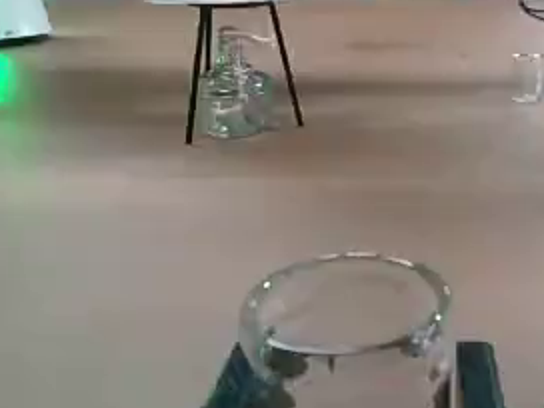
Query: How far off is the conical flask near column 351, row 333 from whoever took this picture? Round it.
Result: 14 centimeters
Query: How far is the point at column 329, row 273 from where the picture was taken? Round it.
Result: 15 centimeters
Query: From the camera, how far is the point at column 483, row 371? Round it.
Result: 13 centimeters
Query: So which is further, the point at column 155, row 195 or the point at column 427, row 273?
Result: The point at column 155, row 195
Query: How far back from the lens is the point at column 529, row 331? Round it.
Result: 39 centimeters
